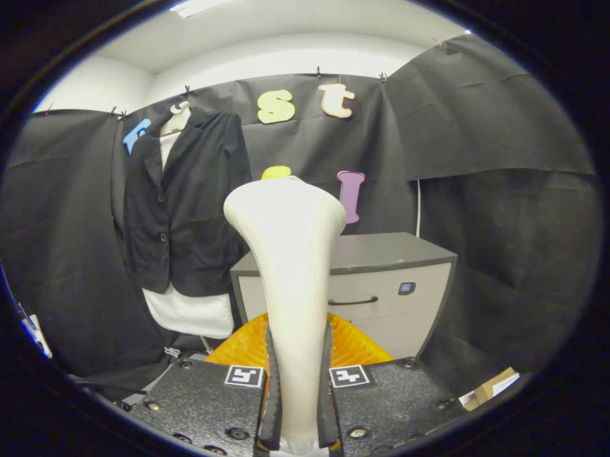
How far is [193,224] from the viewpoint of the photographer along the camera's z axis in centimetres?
48.0

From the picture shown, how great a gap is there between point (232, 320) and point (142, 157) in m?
0.650

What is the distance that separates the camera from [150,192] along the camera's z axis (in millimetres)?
464

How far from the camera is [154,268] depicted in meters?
0.476

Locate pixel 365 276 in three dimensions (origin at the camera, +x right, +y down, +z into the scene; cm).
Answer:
(12.8, 11.6, 40.8)

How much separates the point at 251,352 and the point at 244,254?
506mm

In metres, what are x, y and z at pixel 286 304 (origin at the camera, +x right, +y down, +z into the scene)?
(-0.011, 0.050, 0.111)

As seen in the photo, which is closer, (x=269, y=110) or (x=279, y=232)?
(x=279, y=232)

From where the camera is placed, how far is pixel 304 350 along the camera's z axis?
9.5cm

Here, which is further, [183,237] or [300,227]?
[183,237]

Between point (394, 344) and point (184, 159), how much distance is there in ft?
2.770

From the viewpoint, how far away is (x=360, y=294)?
41.8cm

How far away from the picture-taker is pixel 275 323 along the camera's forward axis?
0.355 ft

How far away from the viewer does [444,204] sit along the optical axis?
2.438ft

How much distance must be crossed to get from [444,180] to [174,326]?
1213 mm

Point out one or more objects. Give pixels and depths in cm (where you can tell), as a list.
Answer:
- black cloth wall (494, 158)
- grey cabinet (392, 279): 40.9 cm
- cardboard box (490, 388)
- white garment (188, 314): 48.2 cm
- garment steamer (288, 254): 12.3 cm
- black jacket (182, 209): 47.8 cm

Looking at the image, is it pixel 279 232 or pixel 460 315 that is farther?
pixel 460 315

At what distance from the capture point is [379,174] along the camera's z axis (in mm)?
972
